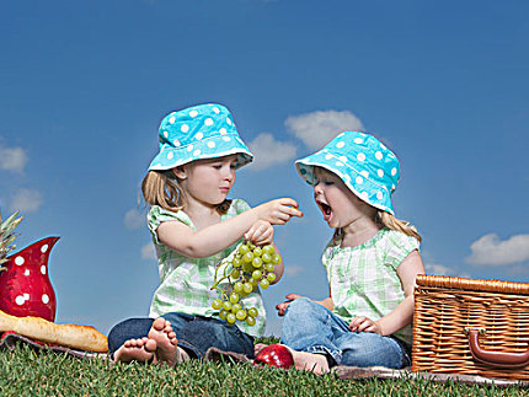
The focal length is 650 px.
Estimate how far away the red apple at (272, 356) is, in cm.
376.6
